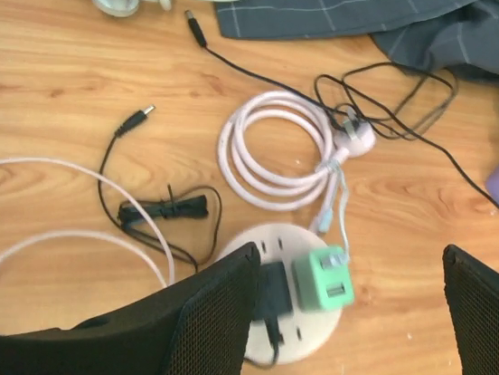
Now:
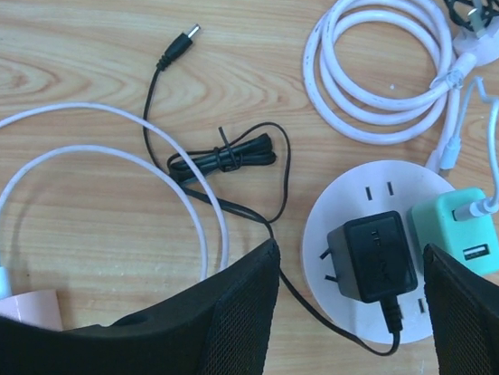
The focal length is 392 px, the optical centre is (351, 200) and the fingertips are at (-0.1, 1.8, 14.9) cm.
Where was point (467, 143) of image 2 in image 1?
[355, 199]
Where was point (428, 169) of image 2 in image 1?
[309, 231]
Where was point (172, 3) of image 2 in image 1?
[114, 104]
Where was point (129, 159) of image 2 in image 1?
[86, 236]
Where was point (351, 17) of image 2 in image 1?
[258, 113]
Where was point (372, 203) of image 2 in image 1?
[266, 255]
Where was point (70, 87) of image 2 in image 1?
[24, 180]
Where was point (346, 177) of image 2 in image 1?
[248, 235]
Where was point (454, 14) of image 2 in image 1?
[333, 122]
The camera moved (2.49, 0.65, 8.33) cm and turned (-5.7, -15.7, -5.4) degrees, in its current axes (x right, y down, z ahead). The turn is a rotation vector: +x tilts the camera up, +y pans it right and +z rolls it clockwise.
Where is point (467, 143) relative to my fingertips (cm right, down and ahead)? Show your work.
Match in image 1: (355, 199)
Lens distortion: small
Without the rotation = (355, 199) rotated by (5.7, 15.7, 5.4) degrees = (468, 164)
Shift in y = 164 - 143 = 21 px
Pixels from centre = 164 - 200 = -36 px
Depth = (focal length * move down - pixels from centre * move ahead) / shift = (392 * 0.65 - (-36) * 8.33) / 21 = (254.8 - (-299.88)) / 21 = 554.68 / 21 = 26.4 cm
Right of the camera = (x - centre x) * depth / focal length = (467 - 351) * 26.4 / 392 = 7.8 cm
Down from the camera = (y - centre y) * depth / focal length = (143 - 200) * 26.4 / 392 = -3.8 cm
From the fingertips = (right, down, depth) - fingertips = (7.8, -3.8, 26.4) - (-0.1, 1.8, 14.9) = (7.9, -5.6, 11.5) cm
Between the fingers? no
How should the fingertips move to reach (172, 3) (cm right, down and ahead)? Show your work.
Match in image 1: (114, 104)
Lens distortion: small
Without the rotation = (114, 104) rotated by (5.7, 15.7, 5.4) degrees = (248, 59)
Shift in x = 248 - 172 = 76 px
Pixels from centre = 248 - 351 = -103 px
Depth = (focal length * move right - pixels from centre * move ahead) / shift = (392 * 2.49 - (-103) * 8.33) / 76 = (976.08 - (-857.99)) / 76 = 1834.07 / 76 = 24.1 cm
Right of the camera ≈ -11.2 cm
Down from the camera ≈ -12.3 cm
From the fingertips = (right, down, depth) - fingertips = (-11.2, -12.3, 24.1) - (-0.1, 1.8, 14.9) = (-11.1, -14.1, 9.2) cm
Between the fingers? no
